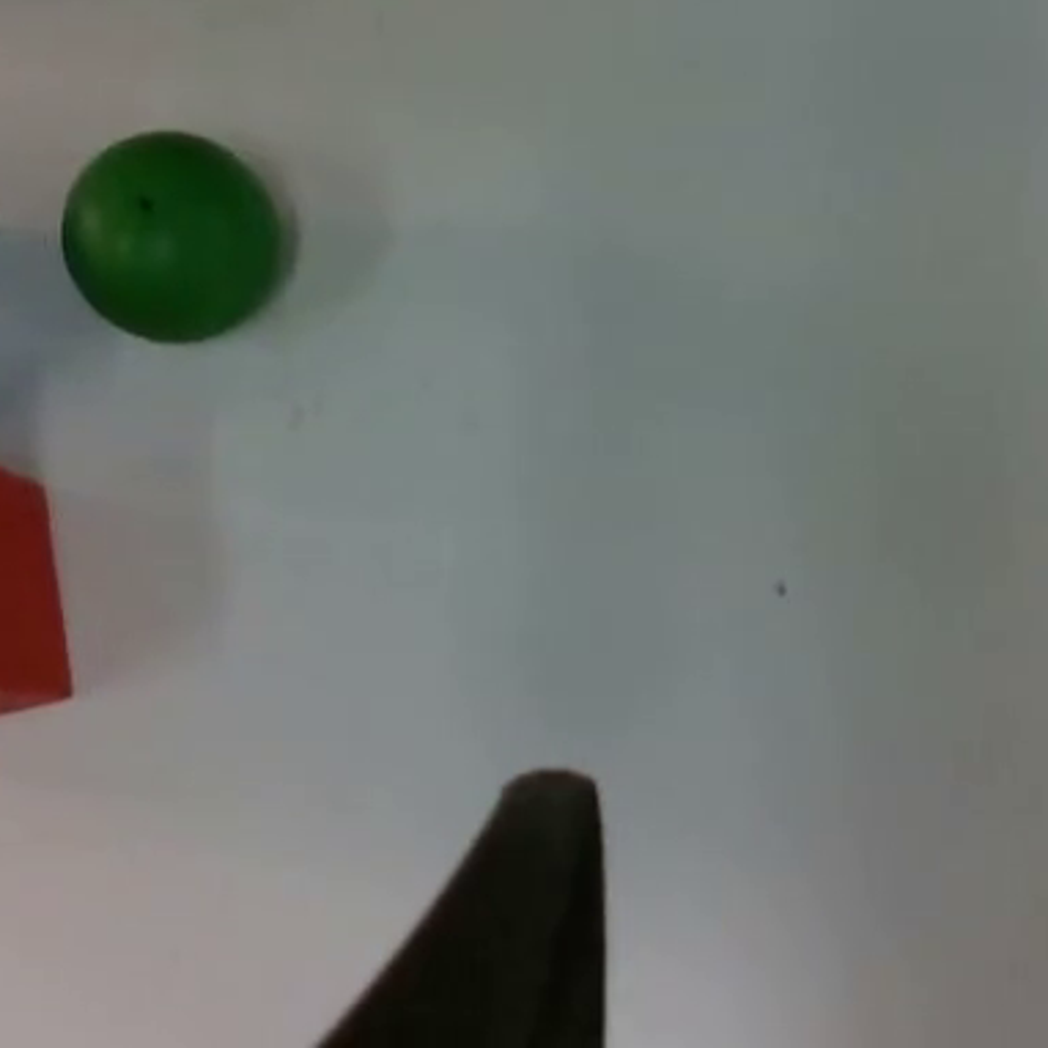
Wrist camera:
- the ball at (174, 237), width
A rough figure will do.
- That'd be about 4 centimetres.
